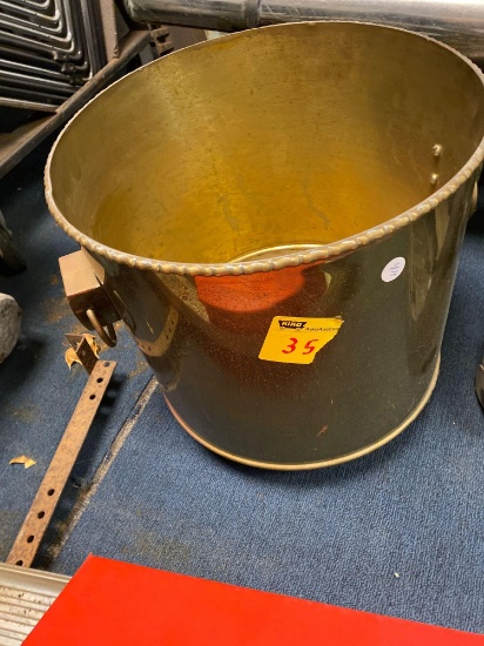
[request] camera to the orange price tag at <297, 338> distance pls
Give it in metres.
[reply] 0.582
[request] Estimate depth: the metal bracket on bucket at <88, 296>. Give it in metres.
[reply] 0.632
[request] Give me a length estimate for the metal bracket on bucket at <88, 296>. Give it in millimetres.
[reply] 74
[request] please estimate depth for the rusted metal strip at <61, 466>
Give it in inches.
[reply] 30.4
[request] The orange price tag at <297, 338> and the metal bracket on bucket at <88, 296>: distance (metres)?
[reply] 0.157
